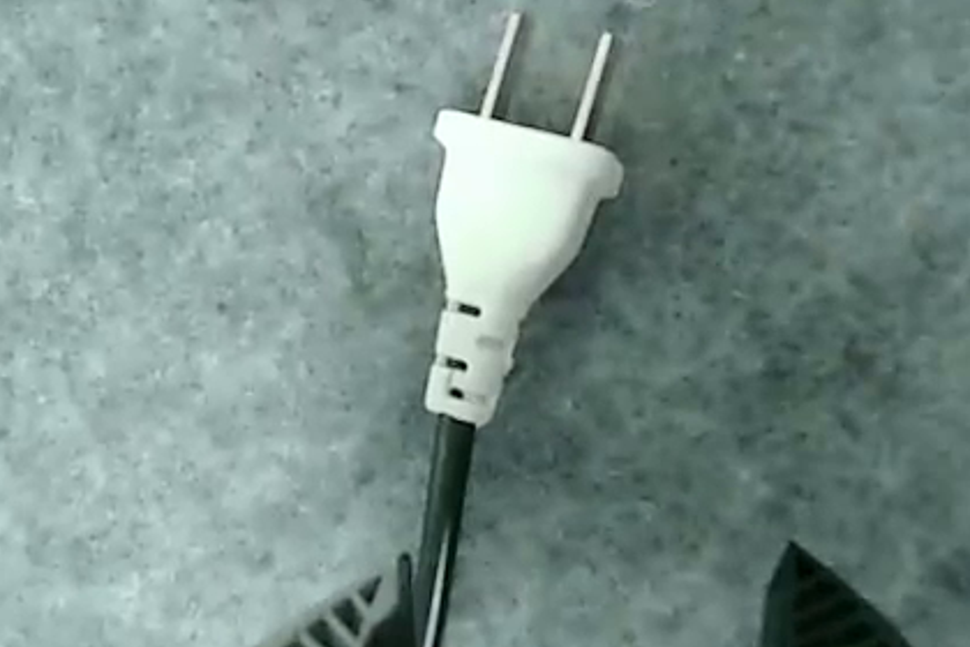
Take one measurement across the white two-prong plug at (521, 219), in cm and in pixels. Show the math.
Physical size ~ 2.0 cm
Edge pixels: (436, 217), (589, 222)
Apparent size = sqrt((589 - 436)**2 + (222 - 217)**2) = 153 px
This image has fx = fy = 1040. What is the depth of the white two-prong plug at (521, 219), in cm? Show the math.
Depth = focal length * physical size / apparent size = 1040 * 2.0 / 153 = 13.6 cm
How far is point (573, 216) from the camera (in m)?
0.131
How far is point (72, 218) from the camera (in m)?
0.160
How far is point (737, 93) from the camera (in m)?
0.138
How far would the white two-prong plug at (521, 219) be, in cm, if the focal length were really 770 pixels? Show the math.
Depth = focal length * physical size / apparent size = 770 * 2.0 / 153 = 10.1 cm
